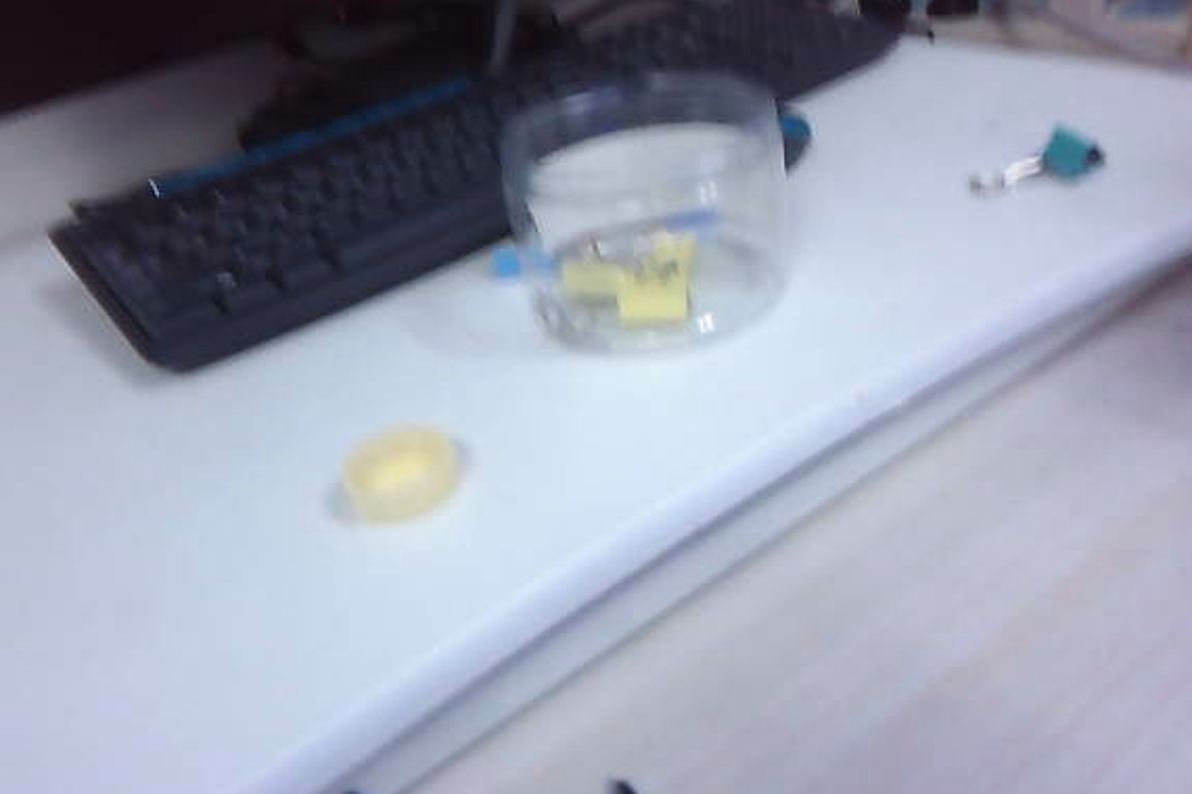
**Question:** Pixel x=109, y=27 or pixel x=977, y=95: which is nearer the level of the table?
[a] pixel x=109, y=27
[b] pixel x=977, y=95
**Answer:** [b]

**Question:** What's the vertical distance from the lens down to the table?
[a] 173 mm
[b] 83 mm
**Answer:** [a]

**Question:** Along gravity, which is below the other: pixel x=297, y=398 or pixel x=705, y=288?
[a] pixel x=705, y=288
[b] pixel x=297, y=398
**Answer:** [b]

